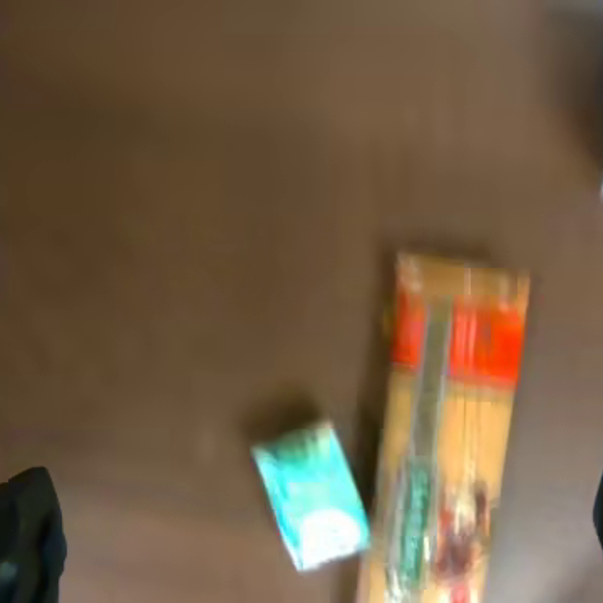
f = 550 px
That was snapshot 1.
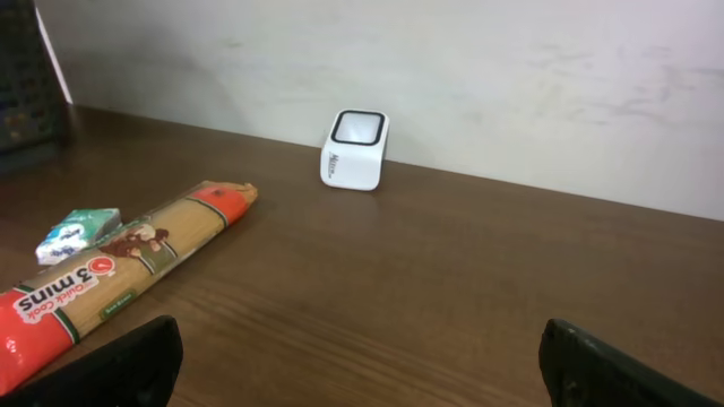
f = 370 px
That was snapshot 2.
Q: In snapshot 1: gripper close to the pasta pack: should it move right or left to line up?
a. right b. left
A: a
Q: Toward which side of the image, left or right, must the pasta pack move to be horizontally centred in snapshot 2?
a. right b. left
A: a
